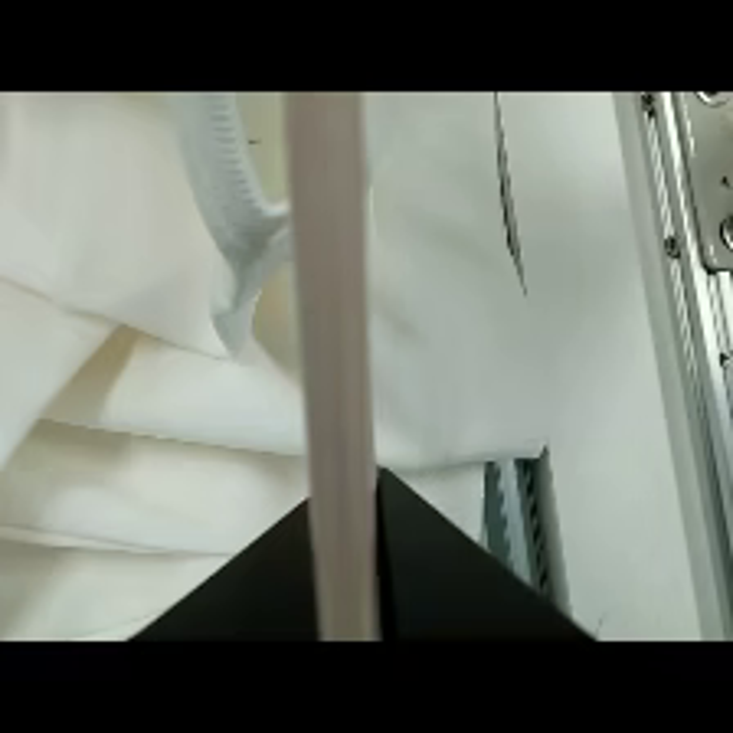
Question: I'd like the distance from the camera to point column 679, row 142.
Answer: 13.8 in.

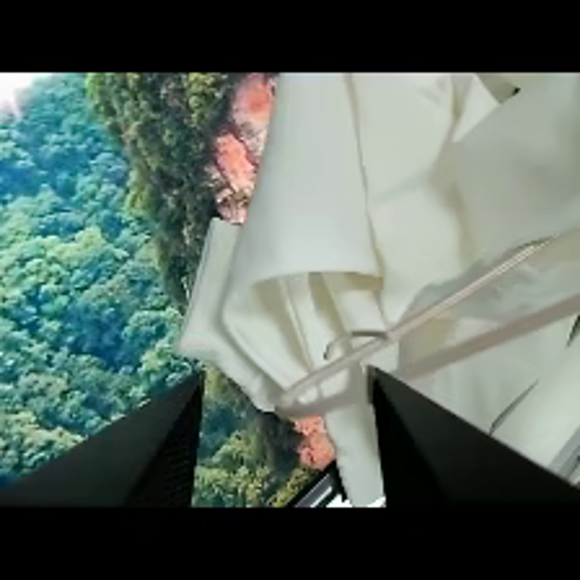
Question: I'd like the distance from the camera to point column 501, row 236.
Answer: 17.3 in.

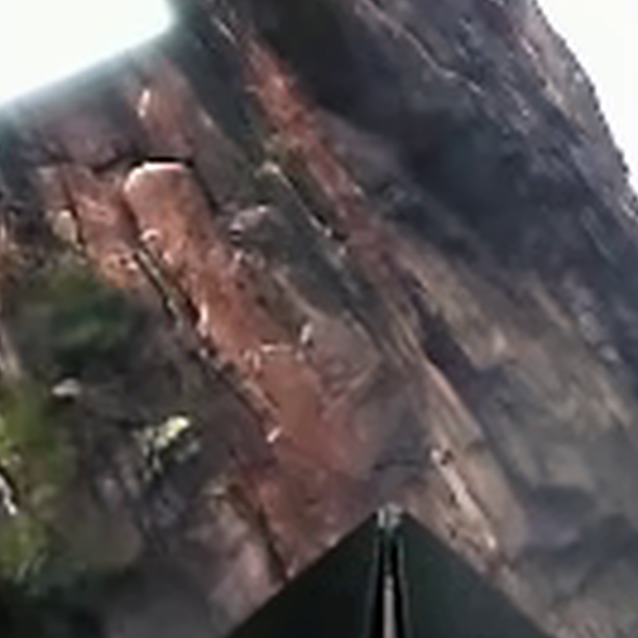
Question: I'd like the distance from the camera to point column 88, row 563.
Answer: 16.4 in.

